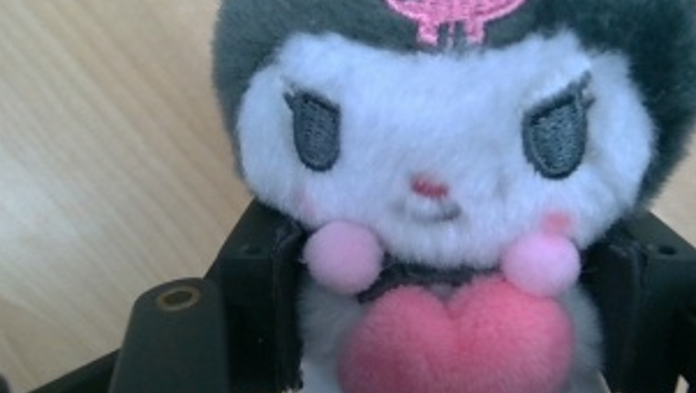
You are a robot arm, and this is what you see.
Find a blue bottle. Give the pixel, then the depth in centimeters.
not in this picture

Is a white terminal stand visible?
no

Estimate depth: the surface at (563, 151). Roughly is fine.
7 cm

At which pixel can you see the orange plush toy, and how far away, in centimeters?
not visible

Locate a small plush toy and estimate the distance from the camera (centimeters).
(445, 165), 7 cm

